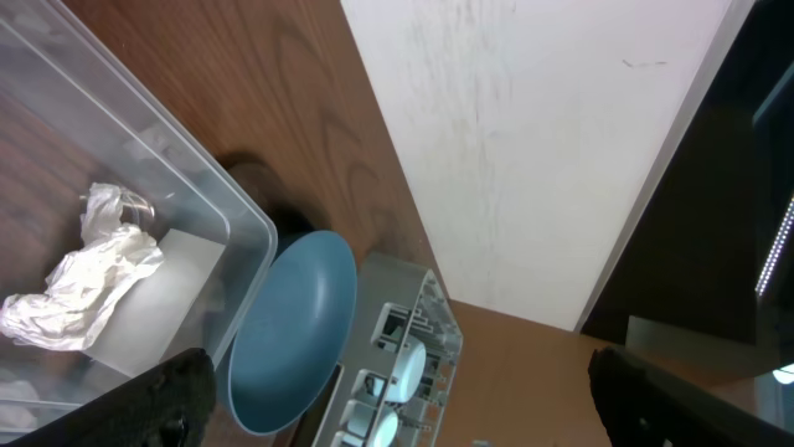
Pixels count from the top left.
Counting only the direction the gripper points, the blue plate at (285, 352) is ahead of the jaw tips by 27cm.
In the left-right direction, the blue plate is displaced from the claw by 13cm left.
